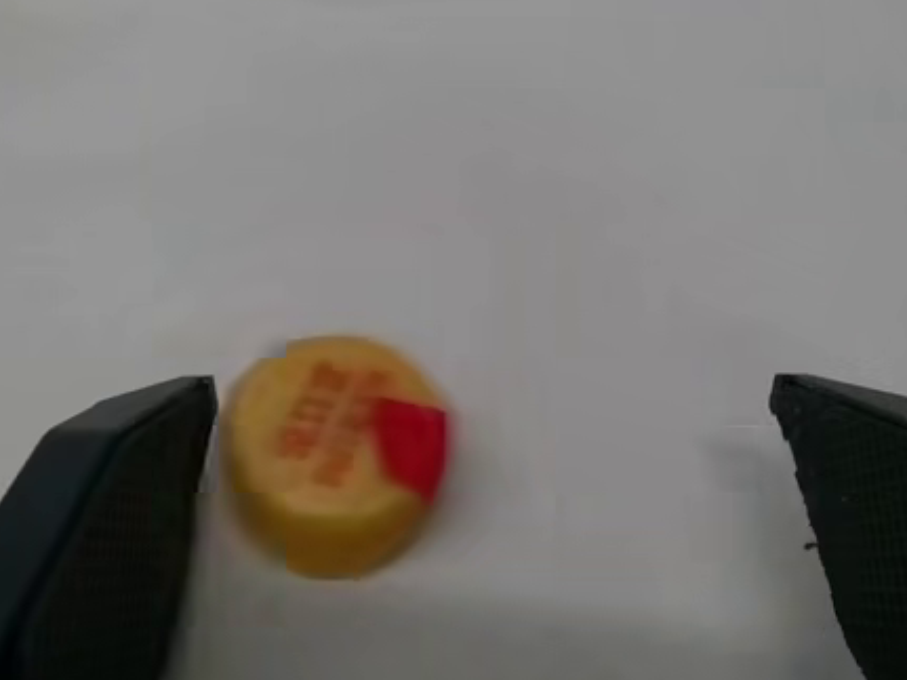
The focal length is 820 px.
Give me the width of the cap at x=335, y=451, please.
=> 2.7 cm.
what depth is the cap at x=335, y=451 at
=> 9.3 cm.
